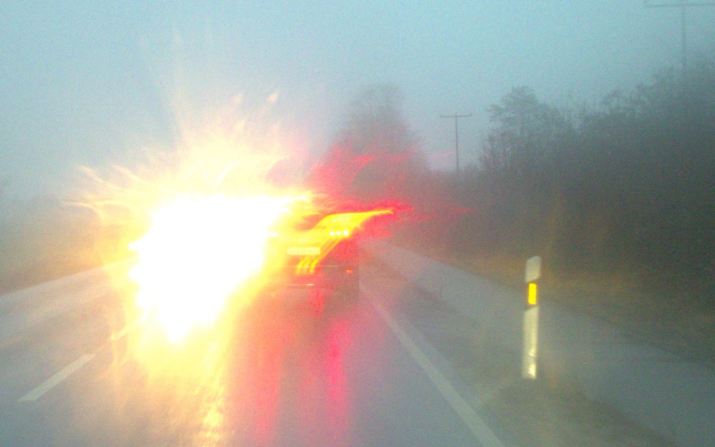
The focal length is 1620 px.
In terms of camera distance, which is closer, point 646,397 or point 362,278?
point 646,397

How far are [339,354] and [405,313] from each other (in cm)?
160

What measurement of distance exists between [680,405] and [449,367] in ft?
7.88

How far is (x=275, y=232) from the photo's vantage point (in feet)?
79.8

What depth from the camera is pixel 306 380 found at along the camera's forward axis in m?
24.2

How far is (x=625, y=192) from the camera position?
103 ft

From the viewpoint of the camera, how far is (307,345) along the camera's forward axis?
2432cm

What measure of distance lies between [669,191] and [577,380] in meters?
14.6

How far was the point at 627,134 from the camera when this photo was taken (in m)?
34.2

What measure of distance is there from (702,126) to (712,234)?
9.04ft

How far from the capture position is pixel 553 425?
39.0 ft

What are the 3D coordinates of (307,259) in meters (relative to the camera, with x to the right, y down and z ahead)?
(-0.76, 0.53, 24.26)

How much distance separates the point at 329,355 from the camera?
24346mm

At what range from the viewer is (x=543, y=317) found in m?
14.4

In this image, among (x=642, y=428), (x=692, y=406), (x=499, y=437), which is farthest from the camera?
(x=692, y=406)

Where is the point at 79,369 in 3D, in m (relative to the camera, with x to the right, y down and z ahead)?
(-2.61, 1.36, 15.14)

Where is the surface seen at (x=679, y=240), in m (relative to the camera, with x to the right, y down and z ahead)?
(5.40, 0.28, 27.30)

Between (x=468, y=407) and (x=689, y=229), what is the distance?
15312 millimetres

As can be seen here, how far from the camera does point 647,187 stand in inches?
1236

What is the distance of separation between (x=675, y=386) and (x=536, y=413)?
117 inches

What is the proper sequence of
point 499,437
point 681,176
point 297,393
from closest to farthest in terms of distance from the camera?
point 499,437
point 297,393
point 681,176

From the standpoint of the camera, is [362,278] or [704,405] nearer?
[704,405]

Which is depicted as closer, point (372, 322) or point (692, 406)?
point (692, 406)
